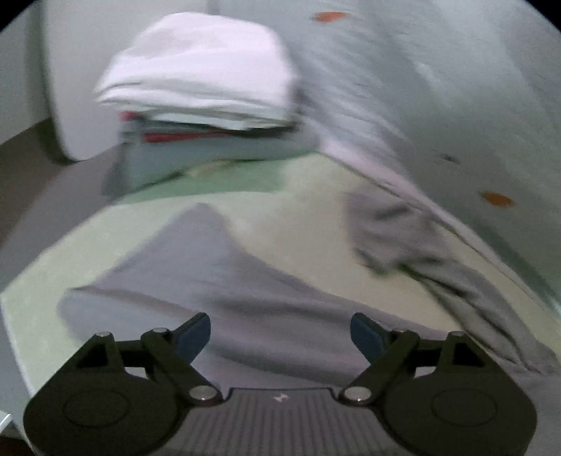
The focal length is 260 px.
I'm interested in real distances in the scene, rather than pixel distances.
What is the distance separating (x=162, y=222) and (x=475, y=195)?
0.515 meters

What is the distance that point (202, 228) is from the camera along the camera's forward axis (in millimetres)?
315

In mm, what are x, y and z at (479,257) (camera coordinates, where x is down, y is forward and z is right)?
(8, 387, 366)

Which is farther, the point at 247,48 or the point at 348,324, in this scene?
the point at 247,48

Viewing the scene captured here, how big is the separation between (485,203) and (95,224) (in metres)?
0.631

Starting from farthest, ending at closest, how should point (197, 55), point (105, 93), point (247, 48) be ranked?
point (247, 48) → point (197, 55) → point (105, 93)

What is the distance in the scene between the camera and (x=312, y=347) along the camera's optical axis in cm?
24.6

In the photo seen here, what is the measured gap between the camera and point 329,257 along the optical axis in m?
0.322

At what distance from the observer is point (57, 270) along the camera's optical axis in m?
0.237

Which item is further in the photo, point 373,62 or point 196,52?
point 373,62

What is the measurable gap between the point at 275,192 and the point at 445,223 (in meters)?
0.315

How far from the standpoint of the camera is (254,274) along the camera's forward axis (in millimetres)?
288

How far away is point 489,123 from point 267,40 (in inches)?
16.01

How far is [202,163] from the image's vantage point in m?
0.360

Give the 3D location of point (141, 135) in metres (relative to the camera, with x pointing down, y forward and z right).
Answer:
(-0.170, 0.312, -0.202)

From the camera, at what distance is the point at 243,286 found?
0.905ft

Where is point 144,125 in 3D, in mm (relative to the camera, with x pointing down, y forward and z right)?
(-181, 303, -194)

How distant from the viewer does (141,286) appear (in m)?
0.252

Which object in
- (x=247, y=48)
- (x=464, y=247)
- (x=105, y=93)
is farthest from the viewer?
(x=464, y=247)

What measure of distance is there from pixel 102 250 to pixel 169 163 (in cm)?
15.5

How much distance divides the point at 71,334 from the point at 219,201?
25.6 centimetres

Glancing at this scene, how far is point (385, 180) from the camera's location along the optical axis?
17.85 inches
